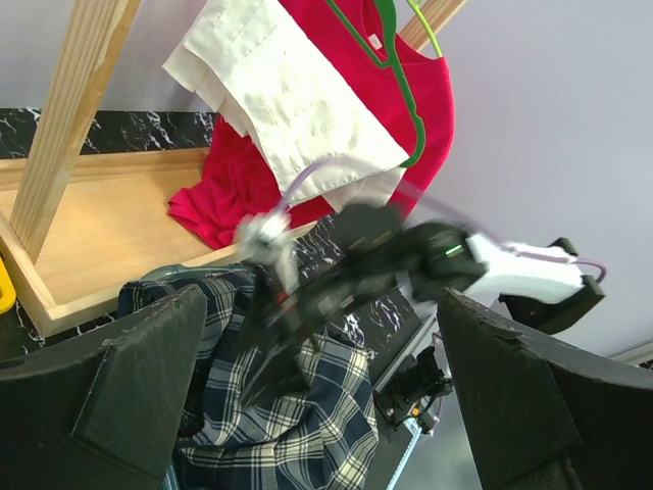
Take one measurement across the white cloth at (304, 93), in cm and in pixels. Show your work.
Physical size ≈ 16.0 cm
Opposite edges: (254, 141), (333, 67)
Size in the image = √((333 - 254)² + (141 - 67)²) = 108 px
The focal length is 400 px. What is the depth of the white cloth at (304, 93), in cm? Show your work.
Depth = focal length · physical size / size in the image = 400 · 16.0 / 108 = 59.3 cm
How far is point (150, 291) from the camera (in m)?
0.432
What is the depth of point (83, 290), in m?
0.540
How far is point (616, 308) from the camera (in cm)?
86.2
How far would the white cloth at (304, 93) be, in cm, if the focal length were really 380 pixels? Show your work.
Depth = focal length · physical size / size in the image = 380 · 16.0 / 108 = 56.3 cm
